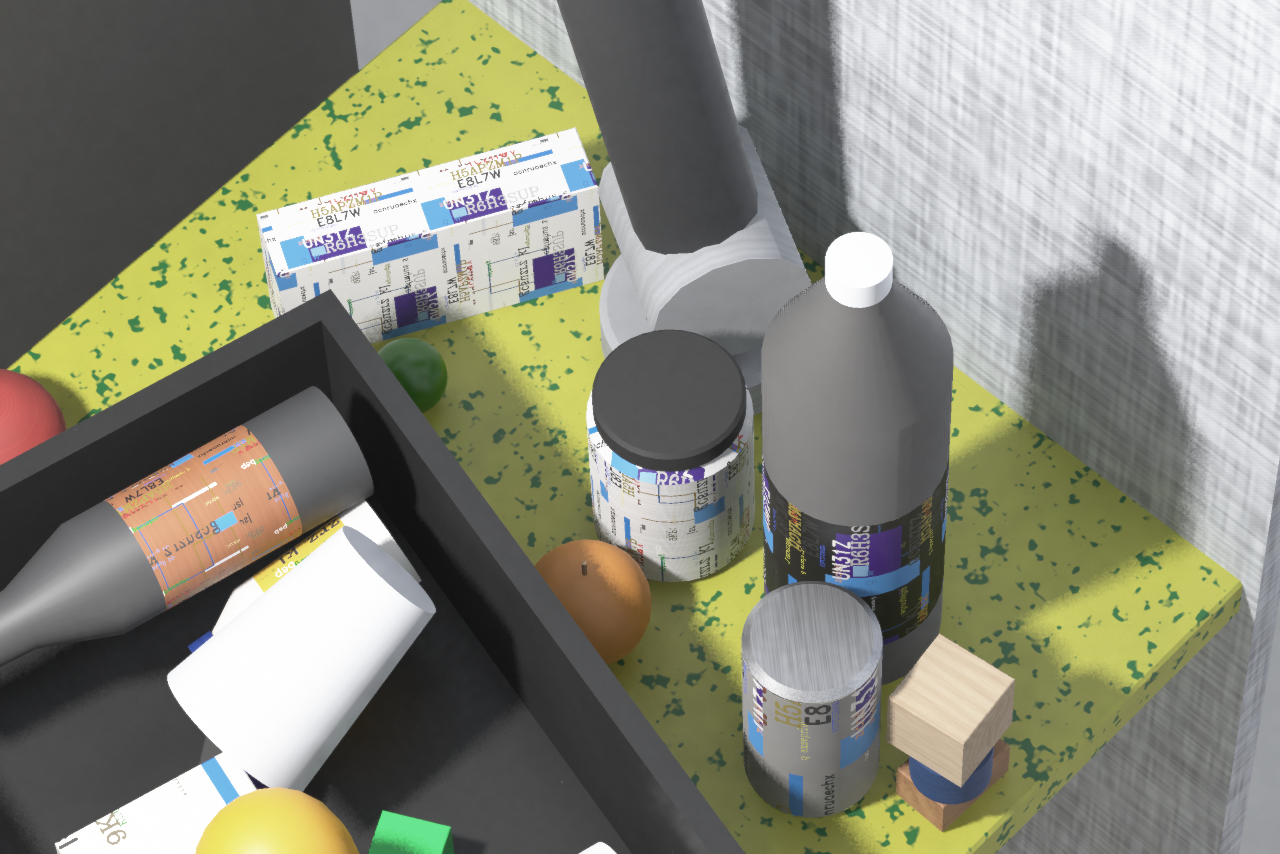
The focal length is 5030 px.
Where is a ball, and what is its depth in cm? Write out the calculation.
Location: (417, 370)
Edge pixels: (398, 339), (441, 397)
Size in pixels = sqrt((441 - 398)**2 + (397 - 339)**2) = 72 px
True size ~ 3.6 cm
Depth = focal length * true size / size in pixels = 5030 * 3.6 / 72 = 251.5 cm
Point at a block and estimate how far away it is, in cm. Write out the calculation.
Location: (950, 710)
Edge pixels: (918, 760), (981, 659)
Size in pixels = sqrt((981 - 918)**2 + (760 - 659)**2) = 119 px
True size ~ 5.8 cm
Depth = focal length * true size / size in pixels = 5030 * 5.8 / 119 = 245.2 cm
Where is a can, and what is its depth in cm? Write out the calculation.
Location: (811, 698)
Edge pixels: (742, 699), (880, 699)
Size in pixels = 880 - 742 = 138 px
True size ~ 6.5 cm
Depth = focal length * true size / size in pixels = 5030 * 6.5 / 138 = 236.9 cm
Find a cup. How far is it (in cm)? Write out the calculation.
Location: (303, 659)
Edge pixels: (220, 748), (401, 567)
Size in pixels = sqrt((401 - 220)**2 + (748 - 567)**2) = 256 px
True size ~ 12.2 cm
Depth = focal length * true size / size in pixels = 5030 * 12.2 / 256 = 239.7 cm
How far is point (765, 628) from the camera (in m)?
2.349
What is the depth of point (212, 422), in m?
2.464
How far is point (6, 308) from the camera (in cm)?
277.9
